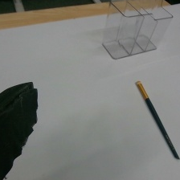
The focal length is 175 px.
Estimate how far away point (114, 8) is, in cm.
31.9
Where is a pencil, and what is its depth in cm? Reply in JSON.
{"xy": [156, 117], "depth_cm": 29.8}
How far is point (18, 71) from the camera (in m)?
0.316
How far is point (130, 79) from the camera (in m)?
0.348
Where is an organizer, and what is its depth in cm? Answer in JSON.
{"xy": [137, 26], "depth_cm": 32.9}
